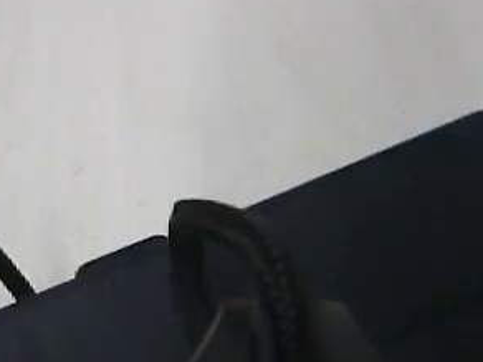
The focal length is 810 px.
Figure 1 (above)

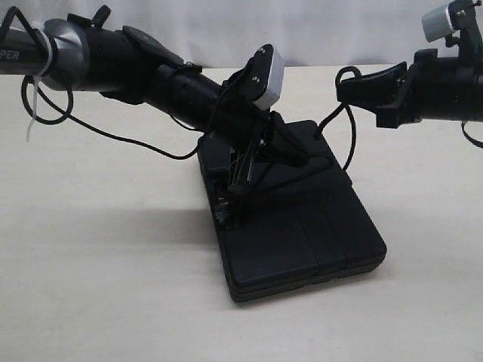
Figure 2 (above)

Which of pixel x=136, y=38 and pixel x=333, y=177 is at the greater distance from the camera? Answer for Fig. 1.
pixel x=136, y=38
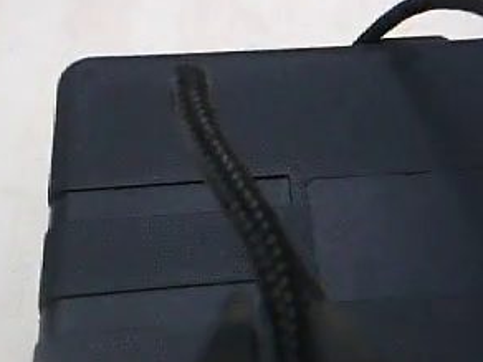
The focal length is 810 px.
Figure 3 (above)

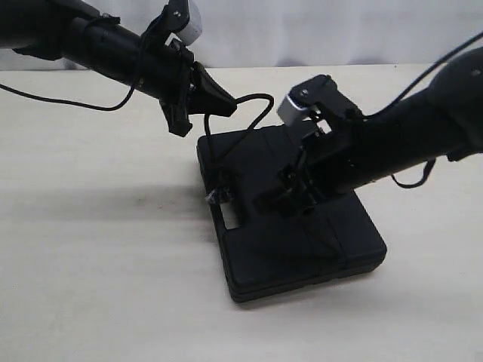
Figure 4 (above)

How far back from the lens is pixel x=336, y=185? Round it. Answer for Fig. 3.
11 inches
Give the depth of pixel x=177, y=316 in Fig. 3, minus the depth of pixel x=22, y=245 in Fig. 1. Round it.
-3 inches
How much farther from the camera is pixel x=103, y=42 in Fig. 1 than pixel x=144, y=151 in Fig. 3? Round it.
5 inches
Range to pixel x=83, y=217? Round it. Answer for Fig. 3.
11 inches
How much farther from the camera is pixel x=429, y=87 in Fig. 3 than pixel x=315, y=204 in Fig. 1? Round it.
2 inches
